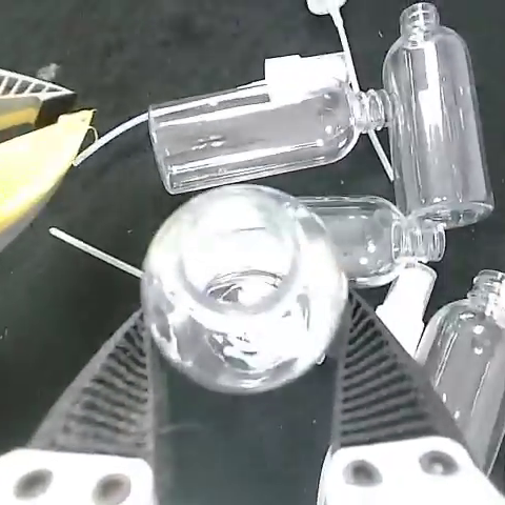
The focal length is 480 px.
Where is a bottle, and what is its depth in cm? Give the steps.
Position in the image: (442, 184)
Opposite edges: (391, 122), (476, 108)
Size in pixels = √((476 - 391)² + (122 - 108)²) = 86 px
Real size ≈ 3.9 cm
Distance from the camera = focal length · real size / size in pixels = 480 · 3.9 / 86 = 21.8 cm
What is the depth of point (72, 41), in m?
0.26
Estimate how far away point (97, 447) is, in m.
0.09
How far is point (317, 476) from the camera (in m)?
0.21
